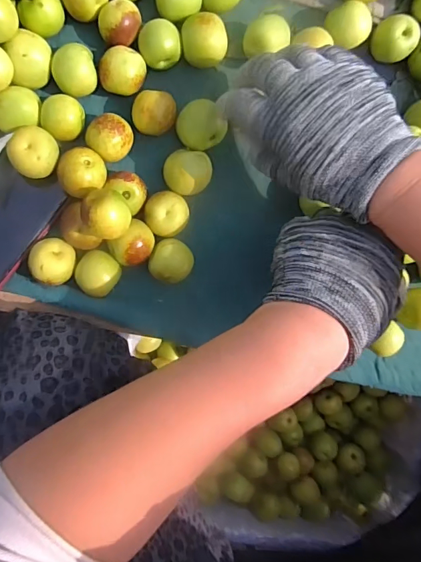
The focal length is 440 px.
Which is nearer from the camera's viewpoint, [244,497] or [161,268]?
[161,268]

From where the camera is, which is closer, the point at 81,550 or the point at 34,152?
the point at 81,550

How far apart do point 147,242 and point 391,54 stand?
0.258 meters

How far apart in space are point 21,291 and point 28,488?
0.546 ft

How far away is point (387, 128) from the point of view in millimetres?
272

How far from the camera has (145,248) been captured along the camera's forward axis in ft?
1.133

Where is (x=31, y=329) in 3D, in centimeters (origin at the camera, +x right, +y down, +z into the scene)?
(-12.8, 3.3, 30.2)

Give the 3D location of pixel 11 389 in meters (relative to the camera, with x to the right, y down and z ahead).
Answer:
(-0.127, 0.067, 0.268)

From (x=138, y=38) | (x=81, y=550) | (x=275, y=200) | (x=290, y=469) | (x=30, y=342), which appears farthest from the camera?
(x=290, y=469)

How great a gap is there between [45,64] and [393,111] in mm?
254

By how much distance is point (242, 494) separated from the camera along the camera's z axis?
1.978 ft

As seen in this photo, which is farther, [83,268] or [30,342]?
[83,268]

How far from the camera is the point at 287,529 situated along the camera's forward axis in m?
0.606

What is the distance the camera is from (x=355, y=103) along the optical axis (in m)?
0.268

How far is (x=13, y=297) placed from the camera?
0.345m

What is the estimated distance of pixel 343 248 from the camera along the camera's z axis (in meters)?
0.293

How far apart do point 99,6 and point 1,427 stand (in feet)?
1.032

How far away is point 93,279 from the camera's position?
343 mm

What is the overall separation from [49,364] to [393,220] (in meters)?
0.234

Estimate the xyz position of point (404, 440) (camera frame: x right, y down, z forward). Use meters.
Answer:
(0.251, 0.207, 0.611)

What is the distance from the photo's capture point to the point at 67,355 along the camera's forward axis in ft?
0.940

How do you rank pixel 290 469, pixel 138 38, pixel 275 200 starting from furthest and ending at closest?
pixel 290 469 > pixel 275 200 > pixel 138 38

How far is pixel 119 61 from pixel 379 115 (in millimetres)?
192
